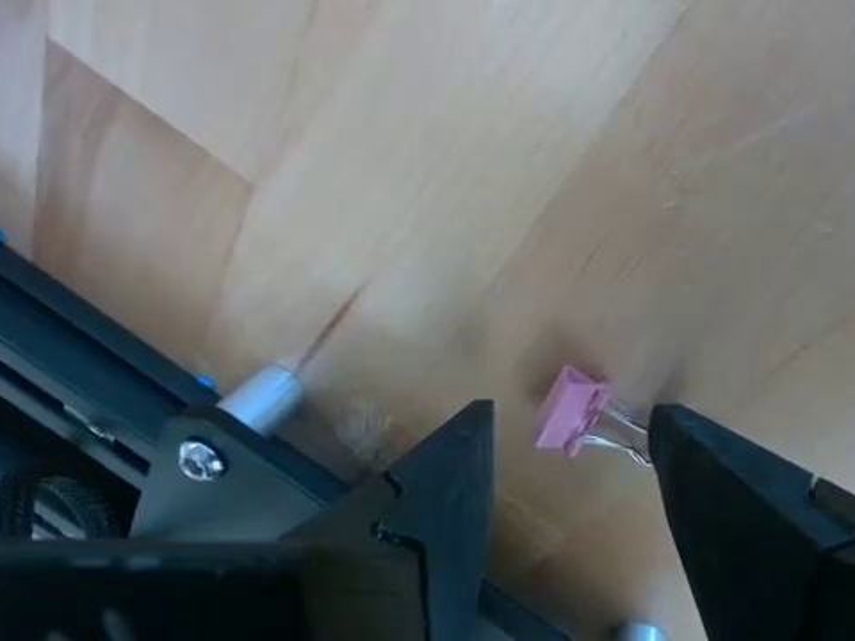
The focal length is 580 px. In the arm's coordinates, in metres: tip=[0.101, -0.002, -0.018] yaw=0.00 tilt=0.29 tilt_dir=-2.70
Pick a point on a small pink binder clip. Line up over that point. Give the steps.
Small pink binder clip: at (569, 413)
Spot straight below the gripper: (562, 426)
Error right in the image ≈ 0.002 m
Error up in the image ≈ 0.006 m
Image right, in the arm's axes = (cos(yaw), sin(yaw)) = (cos(0.00), sin(0.00)) = (1.000, 0.000)
Image up, in the arm's axes = (-sin(yaw), cos(yaw)) = (0.000, 1.000)
Move = error right × image right + error up × image up = 0.002 × (1.000, 0.000) + 0.006 × (0.000, 1.000) = (0.002, 0.006) m
New position = tip + move = (0.101, -0.002) + (0.002, 0.006) = (0.103, 0.004) m
Distance to move = √(0.002² + 0.006²) = 0.006 m
Lined up before moving (within 0.02 m)? 0.006 < 0.02, so yes
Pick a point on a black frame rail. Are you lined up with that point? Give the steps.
Black frame rail: at (75, 330)
Spot straight below the gripper: (562, 426)
Error right in the image ≈ -0.107 m
Error up in the image ≈ 0.010 m
Image right, in the arm's axes = (cos(yaw), sin(yaw)) = (cos(0.00), sin(0.00)) = (1.000, 0.000)
Image up, in the arm's axes = (-sin(yaw), cos(yaw)) = (0.000, 1.000)
Move = error right × image right + error up × image up = -0.107 × (1.000, 0.000) + 0.010 × (0.000, 1.000) = (-0.107, 0.010) m
New position = tip + move = (0.101, -0.002) + (-0.107, 0.010) = (-0.006, 0.008) m
Distance to move = √((-0.107)² + 0.010²) = 0.107 m
Lined up (within 0.02 m)? 0.107 ≥ 0.02, so no
